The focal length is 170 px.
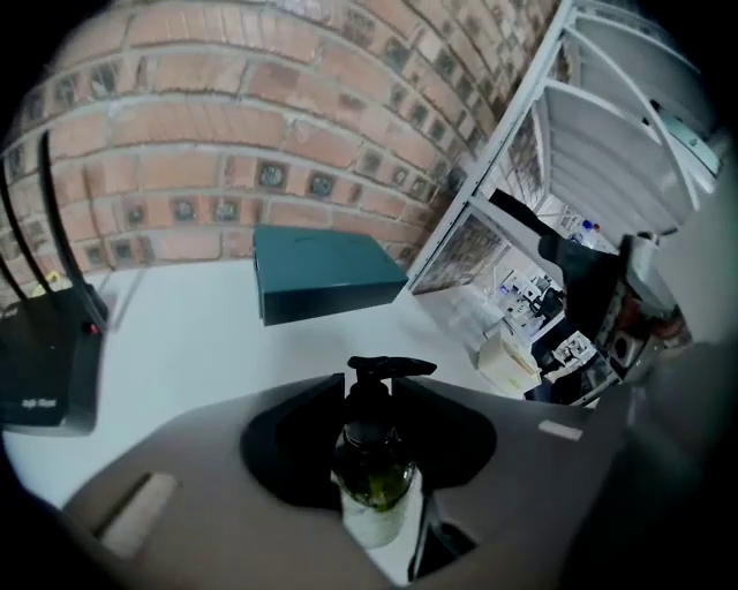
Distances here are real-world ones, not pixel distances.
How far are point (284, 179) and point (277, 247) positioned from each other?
0.341 feet

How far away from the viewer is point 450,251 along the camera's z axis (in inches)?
26.13

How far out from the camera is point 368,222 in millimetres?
361

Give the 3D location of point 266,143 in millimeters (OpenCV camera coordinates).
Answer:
(-133, -196, 166)

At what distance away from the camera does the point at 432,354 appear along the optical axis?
0.296 m

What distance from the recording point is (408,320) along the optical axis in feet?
1.098

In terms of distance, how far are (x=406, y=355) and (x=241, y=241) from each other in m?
0.331

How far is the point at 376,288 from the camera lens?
0.278 m

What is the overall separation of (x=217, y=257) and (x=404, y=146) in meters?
0.382

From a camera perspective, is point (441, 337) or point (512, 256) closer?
point (441, 337)

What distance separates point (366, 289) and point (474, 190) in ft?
1.245

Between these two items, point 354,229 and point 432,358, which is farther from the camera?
point 354,229

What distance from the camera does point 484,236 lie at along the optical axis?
2.471ft

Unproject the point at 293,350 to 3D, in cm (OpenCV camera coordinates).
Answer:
(-9.4, 7.3, 20.3)

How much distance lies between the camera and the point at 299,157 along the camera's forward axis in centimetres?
20.2

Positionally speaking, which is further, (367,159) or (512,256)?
(512,256)

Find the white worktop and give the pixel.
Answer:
(196, 335)

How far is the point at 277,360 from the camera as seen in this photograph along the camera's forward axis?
186 mm
